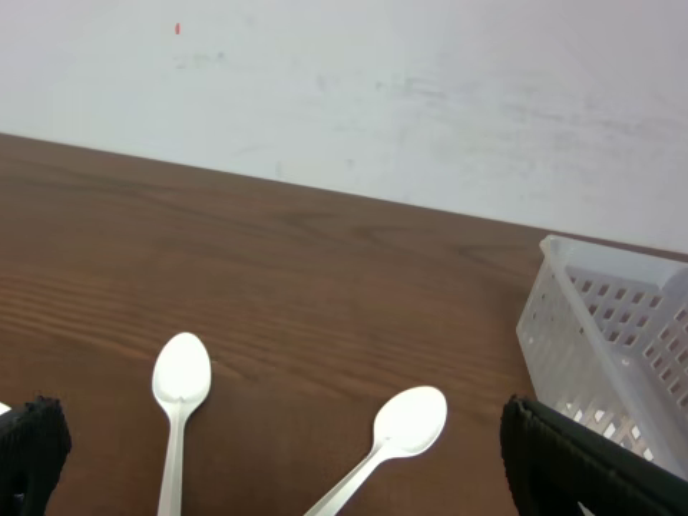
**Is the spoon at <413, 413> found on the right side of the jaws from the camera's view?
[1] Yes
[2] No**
[1] Yes

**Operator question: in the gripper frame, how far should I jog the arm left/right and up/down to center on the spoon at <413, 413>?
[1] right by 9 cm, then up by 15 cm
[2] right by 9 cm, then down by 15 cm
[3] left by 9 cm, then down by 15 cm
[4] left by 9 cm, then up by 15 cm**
[2] right by 9 cm, then down by 15 cm

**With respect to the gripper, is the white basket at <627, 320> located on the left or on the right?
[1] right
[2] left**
[1] right

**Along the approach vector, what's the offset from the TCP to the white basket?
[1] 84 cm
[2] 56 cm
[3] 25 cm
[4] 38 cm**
[3] 25 cm

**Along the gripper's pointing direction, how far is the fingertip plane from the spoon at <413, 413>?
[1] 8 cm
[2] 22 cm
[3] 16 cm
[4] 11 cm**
[3] 16 cm

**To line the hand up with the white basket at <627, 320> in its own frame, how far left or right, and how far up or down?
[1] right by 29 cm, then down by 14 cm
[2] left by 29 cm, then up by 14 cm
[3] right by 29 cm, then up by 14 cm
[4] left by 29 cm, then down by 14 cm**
[1] right by 29 cm, then down by 14 cm

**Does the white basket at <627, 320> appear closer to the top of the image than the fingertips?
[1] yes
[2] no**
[1] yes

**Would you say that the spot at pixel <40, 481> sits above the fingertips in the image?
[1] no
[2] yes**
[1] no

